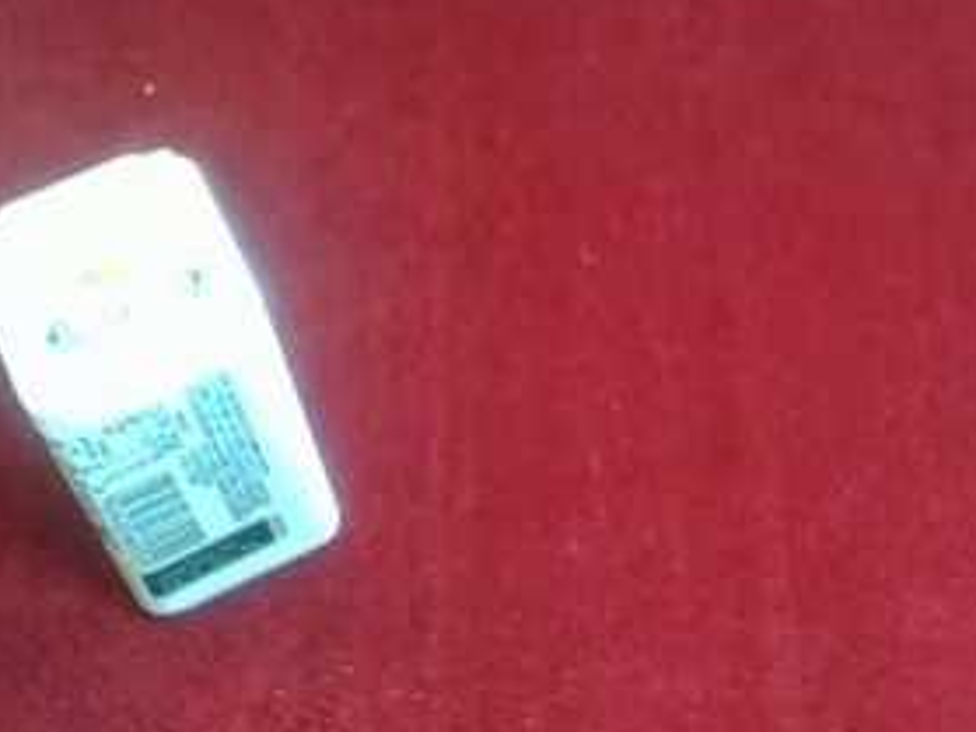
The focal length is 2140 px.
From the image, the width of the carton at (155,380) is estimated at 41 mm.
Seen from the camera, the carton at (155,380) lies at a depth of 343 mm.
